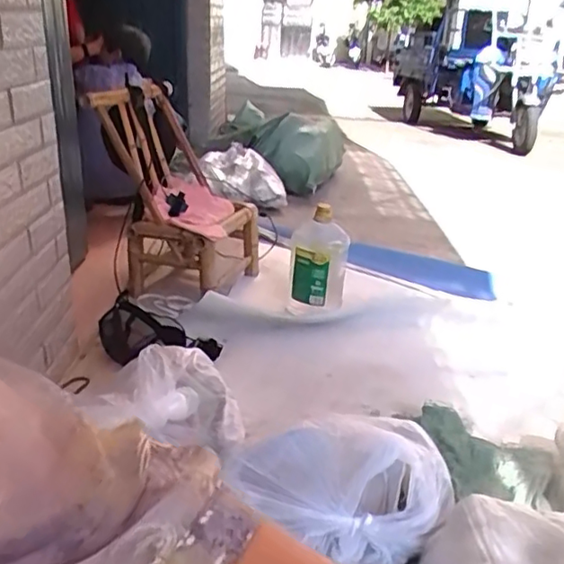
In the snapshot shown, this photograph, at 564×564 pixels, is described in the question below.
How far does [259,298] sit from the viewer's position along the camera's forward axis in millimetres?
2025

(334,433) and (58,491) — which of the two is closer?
(58,491)

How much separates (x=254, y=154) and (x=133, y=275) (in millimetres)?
1293

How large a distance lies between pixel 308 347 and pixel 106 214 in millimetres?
1132

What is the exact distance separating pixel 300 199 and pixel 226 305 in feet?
4.279

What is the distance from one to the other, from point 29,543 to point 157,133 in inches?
72.83

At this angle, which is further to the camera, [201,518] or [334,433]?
[334,433]

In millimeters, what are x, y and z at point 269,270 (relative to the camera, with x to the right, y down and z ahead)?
(-42, -39, 2090)

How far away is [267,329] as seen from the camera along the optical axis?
5.575 ft

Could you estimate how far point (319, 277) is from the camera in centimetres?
175.1

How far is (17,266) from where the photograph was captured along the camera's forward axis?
3.754 feet

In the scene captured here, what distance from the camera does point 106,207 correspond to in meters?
2.336

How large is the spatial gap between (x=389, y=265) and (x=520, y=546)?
1380mm

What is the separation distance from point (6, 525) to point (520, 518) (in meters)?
0.796

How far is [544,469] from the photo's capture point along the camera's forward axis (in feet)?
3.901

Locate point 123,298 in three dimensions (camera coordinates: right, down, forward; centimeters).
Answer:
(-41.7, 4.4, 157.9)

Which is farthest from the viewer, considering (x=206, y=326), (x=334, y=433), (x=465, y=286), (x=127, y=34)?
(x=127, y=34)

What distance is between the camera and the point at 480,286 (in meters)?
2.077

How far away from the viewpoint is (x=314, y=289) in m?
1.765

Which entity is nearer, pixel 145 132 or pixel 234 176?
pixel 145 132

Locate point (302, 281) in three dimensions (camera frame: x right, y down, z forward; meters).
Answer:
(0.060, -0.001, 1.794)

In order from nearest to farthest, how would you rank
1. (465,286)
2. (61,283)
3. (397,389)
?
(61,283)
(397,389)
(465,286)

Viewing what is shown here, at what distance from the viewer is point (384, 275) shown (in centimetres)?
215.6
